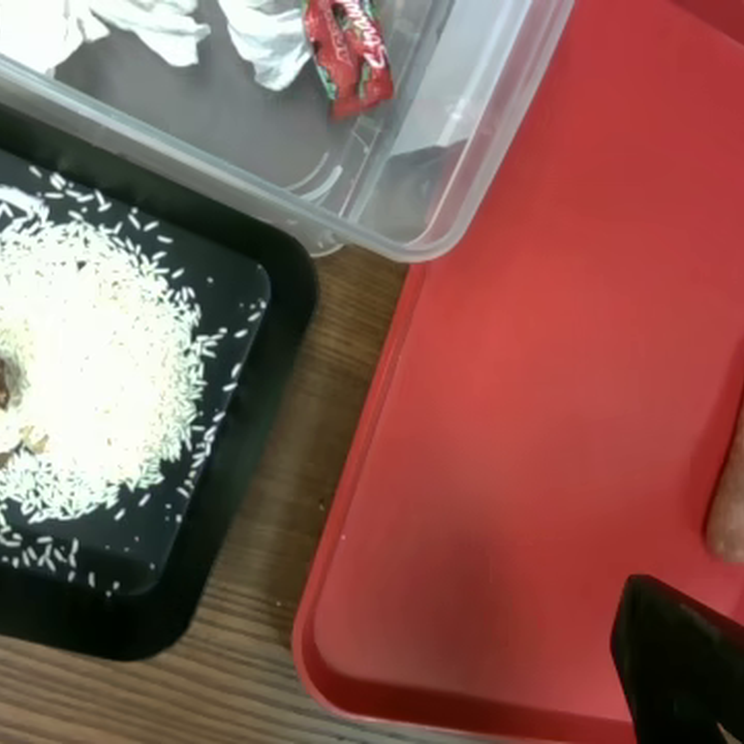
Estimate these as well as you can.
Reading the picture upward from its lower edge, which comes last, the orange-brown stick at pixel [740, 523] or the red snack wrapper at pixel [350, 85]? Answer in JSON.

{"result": "the red snack wrapper"}

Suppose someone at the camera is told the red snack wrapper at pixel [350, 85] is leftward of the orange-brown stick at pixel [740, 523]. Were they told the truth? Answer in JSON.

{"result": "yes"}

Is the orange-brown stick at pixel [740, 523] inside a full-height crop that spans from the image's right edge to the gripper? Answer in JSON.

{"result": "yes"}

